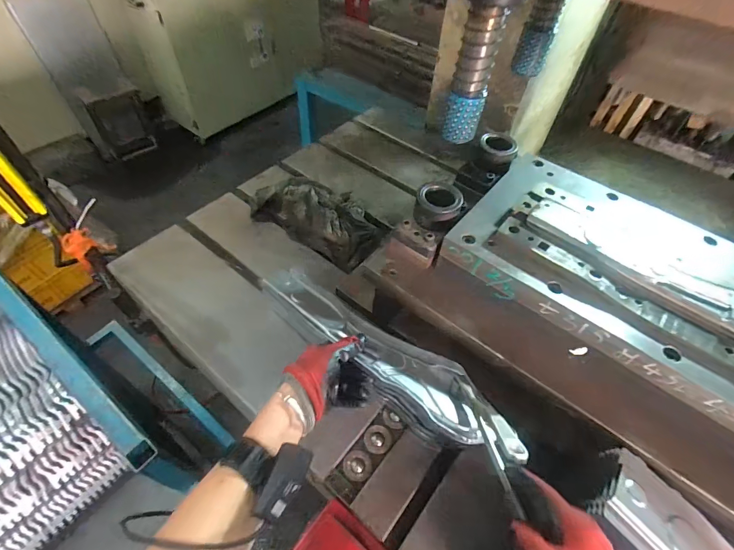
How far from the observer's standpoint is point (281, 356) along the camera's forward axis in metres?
0.712

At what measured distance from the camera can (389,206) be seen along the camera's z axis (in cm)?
91.8

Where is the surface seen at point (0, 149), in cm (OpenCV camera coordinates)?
(-61.1, -21.0, 62.7)

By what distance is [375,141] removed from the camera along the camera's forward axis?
1.100 metres

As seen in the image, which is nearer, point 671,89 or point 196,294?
point 671,89

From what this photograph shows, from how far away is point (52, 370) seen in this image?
0.720m

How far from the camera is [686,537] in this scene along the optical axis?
397 mm

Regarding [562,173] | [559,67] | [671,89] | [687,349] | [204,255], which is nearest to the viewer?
[671,89]

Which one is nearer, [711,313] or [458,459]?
[711,313]

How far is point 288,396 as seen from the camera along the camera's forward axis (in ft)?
1.430

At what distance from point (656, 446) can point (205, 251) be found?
0.826 m

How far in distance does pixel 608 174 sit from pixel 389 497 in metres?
1.372

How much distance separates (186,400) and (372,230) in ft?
2.354

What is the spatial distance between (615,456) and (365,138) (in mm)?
954

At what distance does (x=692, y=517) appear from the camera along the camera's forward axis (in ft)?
1.349

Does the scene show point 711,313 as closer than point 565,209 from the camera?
Yes

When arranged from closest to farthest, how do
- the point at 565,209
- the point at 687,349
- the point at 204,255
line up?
1. the point at 687,349
2. the point at 565,209
3. the point at 204,255

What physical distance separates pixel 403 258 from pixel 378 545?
1.345 feet

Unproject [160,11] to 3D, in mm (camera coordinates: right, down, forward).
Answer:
(-1123, -1431, 2046)

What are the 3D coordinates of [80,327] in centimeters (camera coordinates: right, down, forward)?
(-106.8, 19.4, 140.1)

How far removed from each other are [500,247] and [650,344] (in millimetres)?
217

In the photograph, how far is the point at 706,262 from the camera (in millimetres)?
533

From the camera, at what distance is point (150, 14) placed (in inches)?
81.25
